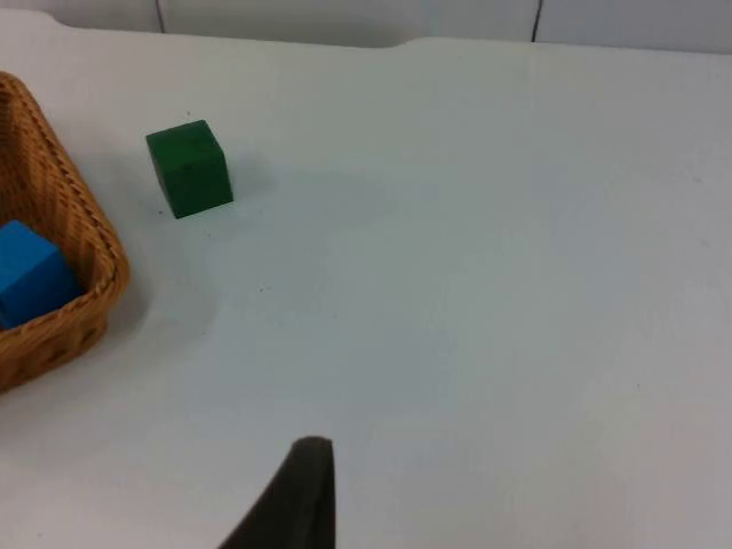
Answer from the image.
(1) What's the distance from my viewpoint to the surface at <94, 332>? Use a full sentence.
Solution: From the viewpoint of this photo, the surface at <94, 332> is 45.8 cm away.
(2) the surface at <577, 394> further from lens than the surface at <402, 134>
True or false?
Solution: False.
(3) What's the range from the camera to the surface at <684, 221>? Use a full sentence.
Solution: The surface at <684, 221> lies at roughly 55.7 cm from the camera.
(4) From the camera, how far is the surface at <134, 506>? Use a full sentence.
Solution: The range from the camera to the surface at <134, 506> is 40.5 cm.
(5) Camera-wise, the surface at <335, 422> or the surface at <622, 84>, which is closer? Use a full sentence.
Solution: The nearer to the camera, of the surface at <335, 422> and the surface at <622, 84>, is the surface at <335, 422>.
